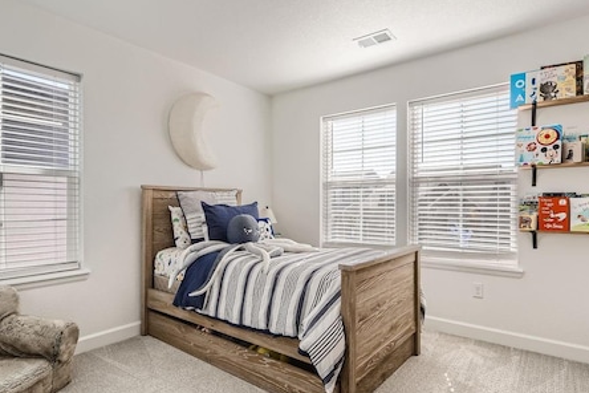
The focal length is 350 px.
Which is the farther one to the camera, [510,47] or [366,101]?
[366,101]

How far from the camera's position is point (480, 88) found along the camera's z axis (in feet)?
9.42

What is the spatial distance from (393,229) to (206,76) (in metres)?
2.44

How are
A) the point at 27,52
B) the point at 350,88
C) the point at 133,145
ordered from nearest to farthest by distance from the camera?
1. the point at 27,52
2. the point at 133,145
3. the point at 350,88

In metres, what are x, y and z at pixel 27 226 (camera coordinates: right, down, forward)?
(-1.87, 0.21, 2.57)

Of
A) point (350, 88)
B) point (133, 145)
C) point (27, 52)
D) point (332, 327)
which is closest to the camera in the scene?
point (332, 327)

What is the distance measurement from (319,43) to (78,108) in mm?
1955

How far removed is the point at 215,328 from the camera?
7.89ft

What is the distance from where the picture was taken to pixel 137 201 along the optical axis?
3.11m

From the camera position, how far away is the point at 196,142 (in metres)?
3.35

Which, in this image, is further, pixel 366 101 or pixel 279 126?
pixel 279 126

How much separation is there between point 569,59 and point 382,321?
2.31m

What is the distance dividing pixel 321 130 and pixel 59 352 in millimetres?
2979

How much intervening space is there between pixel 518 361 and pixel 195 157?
10.2 ft

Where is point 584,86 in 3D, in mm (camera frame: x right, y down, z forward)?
(1993, -750, 2335)

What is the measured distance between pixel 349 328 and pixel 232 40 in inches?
94.6

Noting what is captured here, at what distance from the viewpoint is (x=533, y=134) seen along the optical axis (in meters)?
2.55

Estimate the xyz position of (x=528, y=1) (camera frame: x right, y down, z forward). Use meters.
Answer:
(1.54, -1.28, 2.27)

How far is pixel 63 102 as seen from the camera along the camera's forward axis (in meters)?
2.77

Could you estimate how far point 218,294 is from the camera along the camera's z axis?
236 cm

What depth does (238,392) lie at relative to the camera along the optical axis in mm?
2103

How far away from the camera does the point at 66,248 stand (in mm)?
2758
